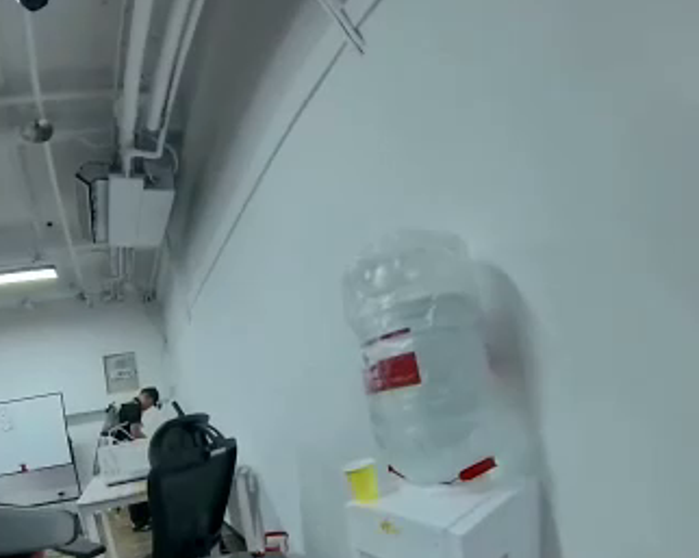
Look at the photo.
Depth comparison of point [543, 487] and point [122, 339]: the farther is point [122, 339].
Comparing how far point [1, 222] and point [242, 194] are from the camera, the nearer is point [242, 194].
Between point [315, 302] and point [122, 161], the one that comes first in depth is point [315, 302].
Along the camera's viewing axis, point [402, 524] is 0.46 meters out.
